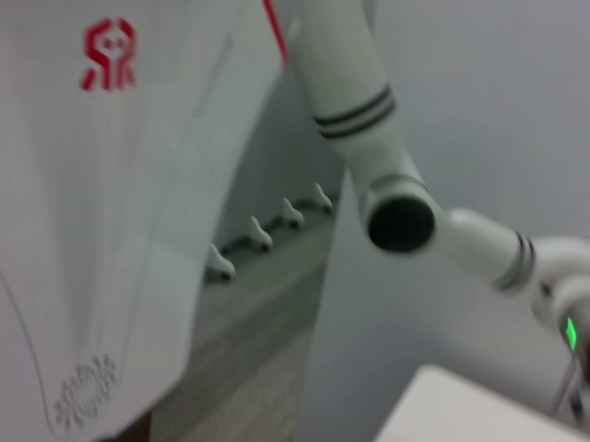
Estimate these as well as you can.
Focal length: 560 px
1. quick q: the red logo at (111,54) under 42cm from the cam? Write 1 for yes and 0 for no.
1
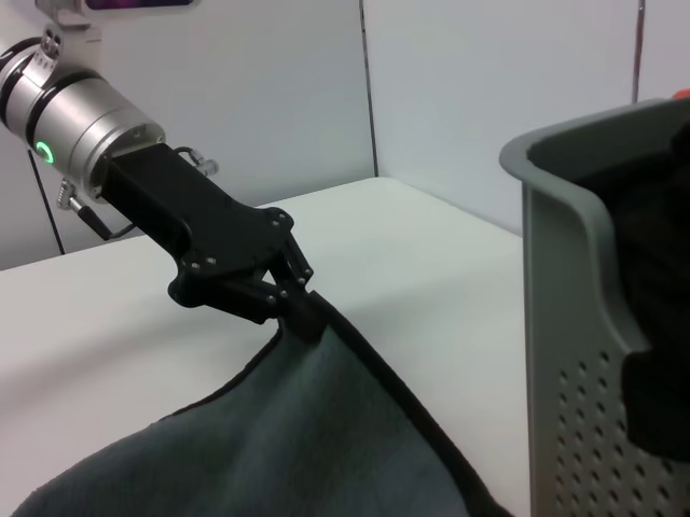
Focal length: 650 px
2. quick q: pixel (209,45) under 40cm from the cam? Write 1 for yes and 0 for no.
0
